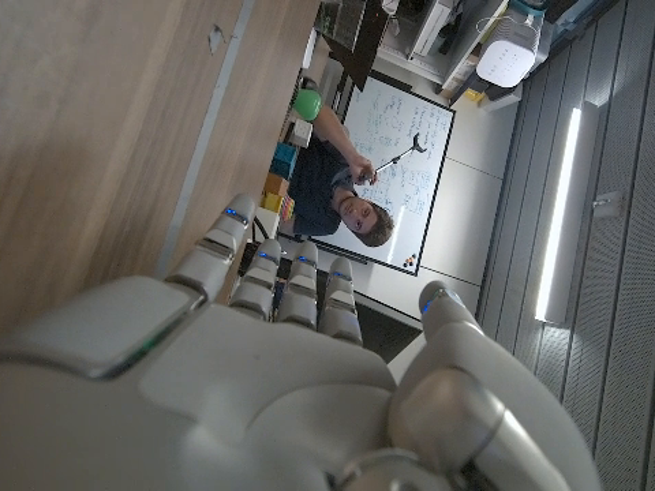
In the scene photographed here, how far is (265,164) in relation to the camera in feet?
1.536

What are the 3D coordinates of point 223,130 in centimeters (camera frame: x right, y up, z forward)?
(-8.8, 9.2, 27.4)

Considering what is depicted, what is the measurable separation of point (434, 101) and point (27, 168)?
244.1 centimetres

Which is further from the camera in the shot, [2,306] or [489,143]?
[489,143]

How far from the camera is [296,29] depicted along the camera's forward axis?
435 millimetres

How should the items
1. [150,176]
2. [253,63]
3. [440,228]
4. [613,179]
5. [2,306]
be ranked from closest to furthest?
[2,306] < [150,176] < [253,63] < [613,179] < [440,228]

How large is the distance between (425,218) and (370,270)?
55.0 cm

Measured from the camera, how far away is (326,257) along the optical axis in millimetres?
2173

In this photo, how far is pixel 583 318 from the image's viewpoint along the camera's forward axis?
4.739 ft

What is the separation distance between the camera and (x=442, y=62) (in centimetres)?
227.8

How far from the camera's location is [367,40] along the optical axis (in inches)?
30.88

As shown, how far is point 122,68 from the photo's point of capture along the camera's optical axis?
0.474 feet

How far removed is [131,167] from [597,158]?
224.6cm

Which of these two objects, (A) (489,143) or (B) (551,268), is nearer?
(B) (551,268)

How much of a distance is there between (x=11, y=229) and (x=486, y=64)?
231.2 centimetres

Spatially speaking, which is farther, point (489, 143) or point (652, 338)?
point (489, 143)

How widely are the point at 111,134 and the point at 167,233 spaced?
0.294ft

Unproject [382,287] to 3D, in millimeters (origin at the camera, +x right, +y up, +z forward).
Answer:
(441, -303, 2318)

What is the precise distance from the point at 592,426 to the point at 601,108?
1.638m

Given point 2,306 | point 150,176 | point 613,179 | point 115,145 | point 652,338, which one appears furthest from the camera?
point 613,179

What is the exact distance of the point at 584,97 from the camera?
1834 mm

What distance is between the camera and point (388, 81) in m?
2.169

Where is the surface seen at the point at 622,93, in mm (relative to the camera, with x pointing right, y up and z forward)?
(1658, 788, 1559)
